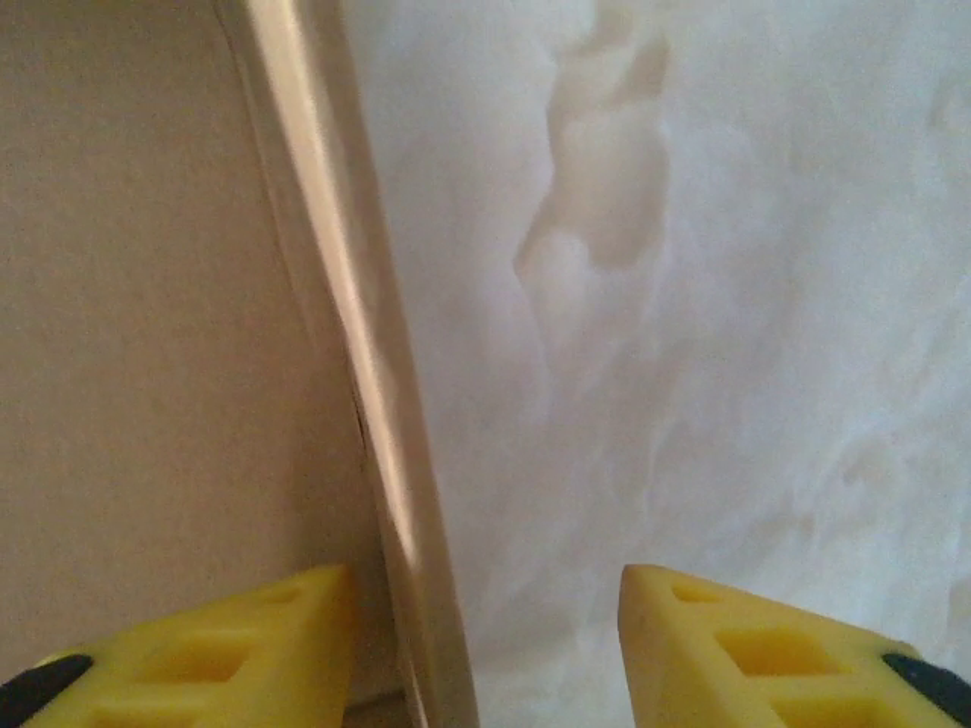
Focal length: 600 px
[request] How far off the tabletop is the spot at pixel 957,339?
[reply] It's 0.0 centimetres up.
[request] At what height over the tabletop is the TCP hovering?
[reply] The drop is 3.0 centimetres.
